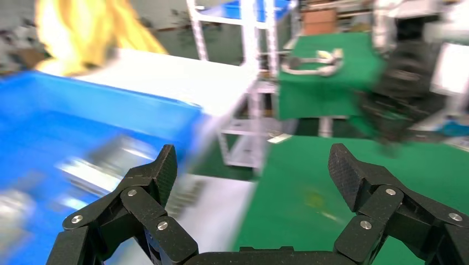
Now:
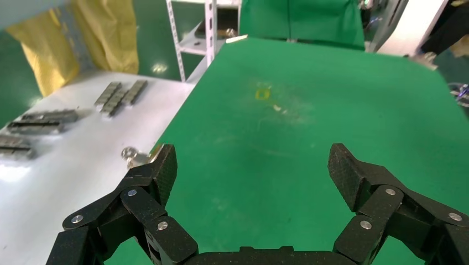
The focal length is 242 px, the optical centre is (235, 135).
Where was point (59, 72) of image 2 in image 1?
hidden
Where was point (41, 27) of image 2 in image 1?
hidden
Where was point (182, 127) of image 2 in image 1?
[246, 243]
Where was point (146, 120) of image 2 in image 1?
[207, 222]
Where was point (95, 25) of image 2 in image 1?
hidden
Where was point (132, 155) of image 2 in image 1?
out of view
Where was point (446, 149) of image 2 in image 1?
out of view
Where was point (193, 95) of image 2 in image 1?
[251, 205]
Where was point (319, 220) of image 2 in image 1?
out of view
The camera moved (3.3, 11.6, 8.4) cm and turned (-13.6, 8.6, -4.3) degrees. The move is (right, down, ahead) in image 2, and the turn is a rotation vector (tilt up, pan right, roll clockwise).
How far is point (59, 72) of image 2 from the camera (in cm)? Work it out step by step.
In image 1: hidden, so can't triangulate
Estimated depth ≈ 70.7 cm
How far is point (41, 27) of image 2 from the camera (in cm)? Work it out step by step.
In image 1: hidden, so can't triangulate
Estimated depth ≈ 63.5 cm
